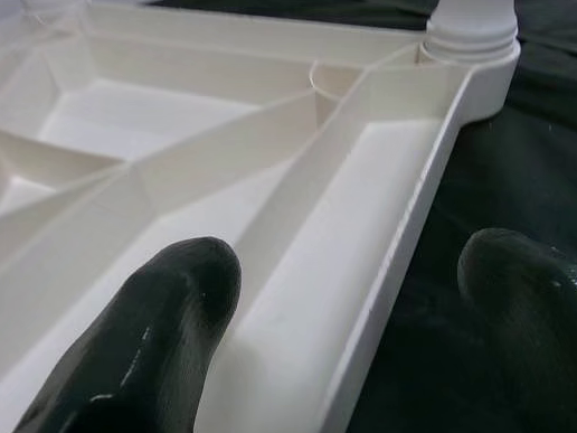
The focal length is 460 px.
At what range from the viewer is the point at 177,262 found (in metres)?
0.081

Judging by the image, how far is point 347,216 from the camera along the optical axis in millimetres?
187

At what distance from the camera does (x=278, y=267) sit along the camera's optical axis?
16.9cm

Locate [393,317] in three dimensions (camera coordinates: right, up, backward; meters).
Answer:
(0.034, -0.033, -0.145)

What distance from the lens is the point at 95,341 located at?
62 millimetres

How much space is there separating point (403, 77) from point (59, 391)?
20.6cm

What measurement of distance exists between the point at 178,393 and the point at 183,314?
0.011m

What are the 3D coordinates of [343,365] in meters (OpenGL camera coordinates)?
(0.013, -0.034, -0.102)

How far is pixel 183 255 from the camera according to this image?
8.5 centimetres

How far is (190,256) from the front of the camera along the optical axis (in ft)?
0.278

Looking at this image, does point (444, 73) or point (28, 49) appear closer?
point (444, 73)

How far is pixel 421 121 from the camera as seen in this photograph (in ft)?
0.755

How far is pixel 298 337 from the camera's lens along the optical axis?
0.144m

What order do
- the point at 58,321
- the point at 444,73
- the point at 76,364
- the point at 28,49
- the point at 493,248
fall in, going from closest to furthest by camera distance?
the point at 76,364, the point at 493,248, the point at 58,321, the point at 444,73, the point at 28,49

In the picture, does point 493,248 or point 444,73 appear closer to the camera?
point 493,248

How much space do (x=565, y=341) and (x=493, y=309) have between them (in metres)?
0.021

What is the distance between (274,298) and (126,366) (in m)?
0.100

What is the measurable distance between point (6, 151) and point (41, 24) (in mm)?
141

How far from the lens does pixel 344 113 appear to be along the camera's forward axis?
208 millimetres

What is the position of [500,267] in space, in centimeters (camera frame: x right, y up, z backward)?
(4.1, -1.0, -8.4)

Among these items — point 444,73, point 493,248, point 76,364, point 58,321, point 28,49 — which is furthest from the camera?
point 28,49

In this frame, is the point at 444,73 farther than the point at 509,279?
Yes

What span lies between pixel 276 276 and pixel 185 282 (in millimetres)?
91
